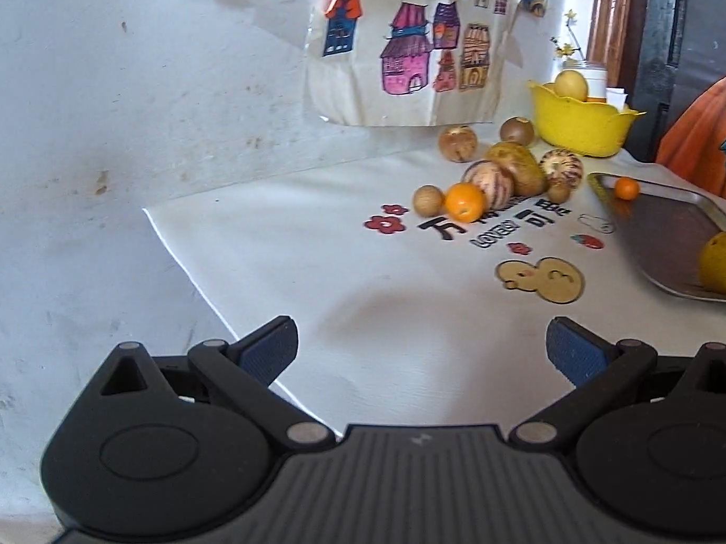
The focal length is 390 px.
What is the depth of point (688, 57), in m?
0.720
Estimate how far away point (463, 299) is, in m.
0.229
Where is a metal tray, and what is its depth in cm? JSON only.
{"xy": [665, 227], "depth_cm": 38.4}
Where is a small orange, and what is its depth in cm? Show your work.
Pixel: (463, 201)
Edge pixels: (444, 202), (485, 202)
Size in the image = 485 - 444 = 41 px
Actual size ≈ 3.4 cm
Distance = focal length × actual size / size in the image = 390 × 3.4 / 41 = 32.3 cm
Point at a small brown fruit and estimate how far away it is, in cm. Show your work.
Pixel: (457, 141)
Edge pixels: (438, 144), (477, 144)
Size in the image = 477 - 438 = 39 px
Actual size ≈ 4.9 cm
Distance = focal length × actual size / size in the image = 390 × 4.9 / 39 = 49.0 cm
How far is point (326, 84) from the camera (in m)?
0.356
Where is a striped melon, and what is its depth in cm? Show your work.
Pixel: (490, 177)
Edge pixels: (473, 163), (507, 202)
Size in the image = √((507 - 473)² + (202 - 163)²) = 52 px
Actual size ≈ 4.6 cm
Distance = focal length × actual size / size in the image = 390 × 4.6 / 52 = 34.5 cm
